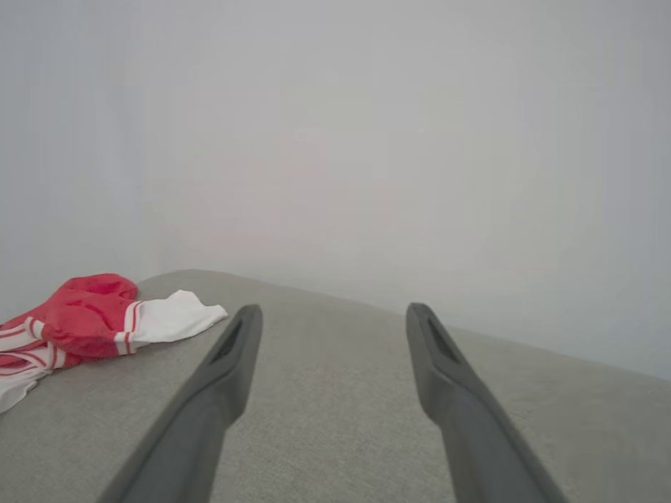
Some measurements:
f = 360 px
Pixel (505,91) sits 17.5in from the camera.
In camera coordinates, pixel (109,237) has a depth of 36.5in.
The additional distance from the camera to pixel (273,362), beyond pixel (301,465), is 4.3in.
